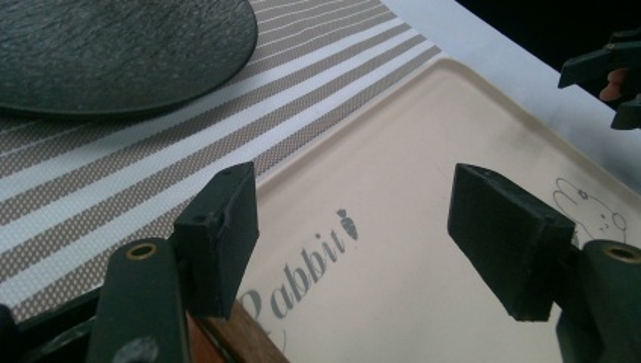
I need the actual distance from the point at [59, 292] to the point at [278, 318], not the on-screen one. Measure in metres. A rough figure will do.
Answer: 0.09
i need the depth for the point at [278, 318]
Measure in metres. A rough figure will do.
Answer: 0.15
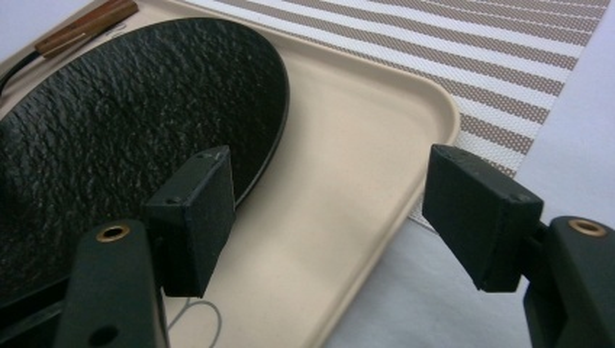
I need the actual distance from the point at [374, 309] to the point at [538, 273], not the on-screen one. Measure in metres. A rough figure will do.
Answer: 0.07
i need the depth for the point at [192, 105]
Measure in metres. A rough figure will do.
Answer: 0.21
